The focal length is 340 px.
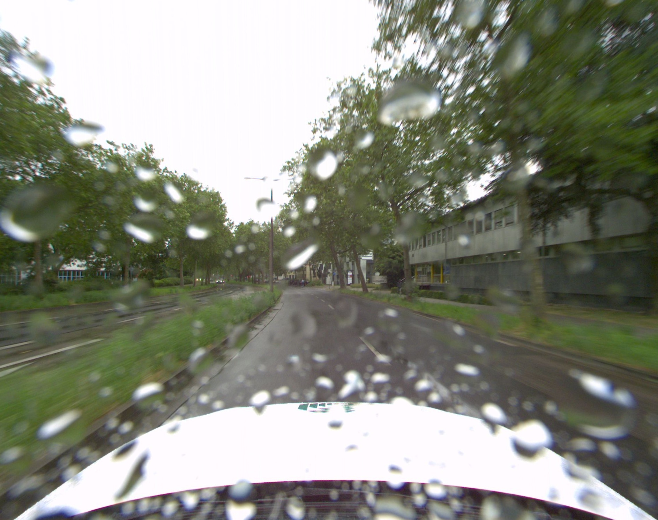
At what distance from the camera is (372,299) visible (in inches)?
1018

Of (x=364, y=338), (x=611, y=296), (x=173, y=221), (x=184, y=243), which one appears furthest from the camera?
(x=184, y=243)

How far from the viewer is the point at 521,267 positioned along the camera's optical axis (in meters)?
25.8

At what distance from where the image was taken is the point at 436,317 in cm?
1353

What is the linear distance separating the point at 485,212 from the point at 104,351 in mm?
30916

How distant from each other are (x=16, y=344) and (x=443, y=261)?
38858 millimetres

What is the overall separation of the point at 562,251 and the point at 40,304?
3180 cm

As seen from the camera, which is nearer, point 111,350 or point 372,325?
point 111,350

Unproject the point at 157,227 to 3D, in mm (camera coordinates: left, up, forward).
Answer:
(15647, 2933, 30570)

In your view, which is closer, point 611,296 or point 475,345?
point 475,345

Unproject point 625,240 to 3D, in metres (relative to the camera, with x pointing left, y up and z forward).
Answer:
(-15.21, 0.94, 17.83)

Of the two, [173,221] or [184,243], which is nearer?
[173,221]

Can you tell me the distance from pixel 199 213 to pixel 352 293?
26608 millimetres

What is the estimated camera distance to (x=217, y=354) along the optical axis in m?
7.33

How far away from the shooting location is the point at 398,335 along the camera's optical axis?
30.7 feet

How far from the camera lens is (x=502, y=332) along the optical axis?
9.36m

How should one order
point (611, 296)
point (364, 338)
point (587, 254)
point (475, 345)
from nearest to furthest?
point (475, 345) → point (364, 338) → point (611, 296) → point (587, 254)

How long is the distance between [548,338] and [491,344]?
123cm

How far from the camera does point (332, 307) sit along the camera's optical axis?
1907cm

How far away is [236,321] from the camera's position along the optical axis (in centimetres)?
1024

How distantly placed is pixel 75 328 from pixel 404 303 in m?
14.8

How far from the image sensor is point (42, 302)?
2036cm

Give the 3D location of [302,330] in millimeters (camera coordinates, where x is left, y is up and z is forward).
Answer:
(838, -2163, 10407)
